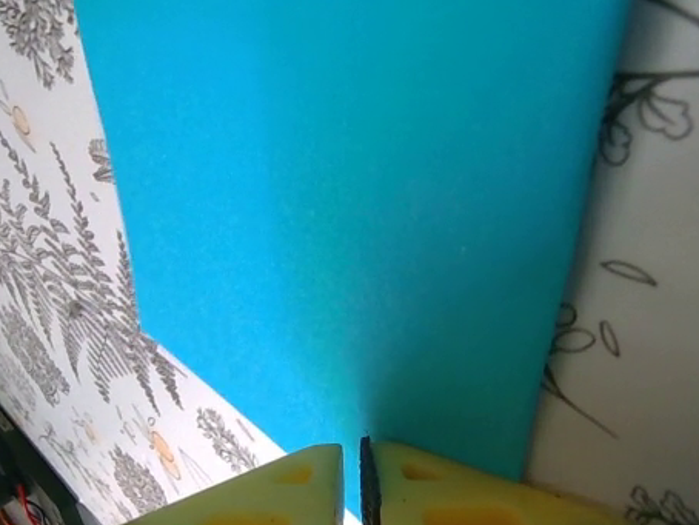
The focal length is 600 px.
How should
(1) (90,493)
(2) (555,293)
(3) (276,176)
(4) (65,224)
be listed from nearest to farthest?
(2) (555,293), (3) (276,176), (4) (65,224), (1) (90,493)

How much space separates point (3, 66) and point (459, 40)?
12.4cm

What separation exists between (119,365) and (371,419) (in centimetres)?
10.6

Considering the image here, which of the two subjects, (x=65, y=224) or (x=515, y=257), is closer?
(x=515, y=257)

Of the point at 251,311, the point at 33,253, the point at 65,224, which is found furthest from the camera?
the point at 33,253

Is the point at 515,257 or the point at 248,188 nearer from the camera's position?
the point at 515,257

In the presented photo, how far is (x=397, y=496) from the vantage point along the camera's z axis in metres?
0.07

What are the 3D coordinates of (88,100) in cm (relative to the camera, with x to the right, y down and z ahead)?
(-5.2, -3.2, 11.7)

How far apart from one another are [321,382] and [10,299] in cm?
19.3

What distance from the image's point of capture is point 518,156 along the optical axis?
6.2 centimetres

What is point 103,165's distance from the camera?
0.12 metres

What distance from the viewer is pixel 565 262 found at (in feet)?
0.20

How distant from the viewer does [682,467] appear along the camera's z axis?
6.1 cm

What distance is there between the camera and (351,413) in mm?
102

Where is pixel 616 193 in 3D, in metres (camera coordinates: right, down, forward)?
(0.024, -0.006, 0.053)

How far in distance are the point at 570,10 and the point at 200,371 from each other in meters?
0.11

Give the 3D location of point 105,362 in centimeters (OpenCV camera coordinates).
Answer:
(-7.5, 3.1, 18.6)

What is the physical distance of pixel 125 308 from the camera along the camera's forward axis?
15.3cm

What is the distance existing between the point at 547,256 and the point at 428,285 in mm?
20

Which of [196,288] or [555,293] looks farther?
[196,288]

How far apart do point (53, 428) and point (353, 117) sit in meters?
0.29

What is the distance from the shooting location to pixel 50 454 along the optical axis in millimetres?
347

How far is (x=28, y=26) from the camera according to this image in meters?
0.12
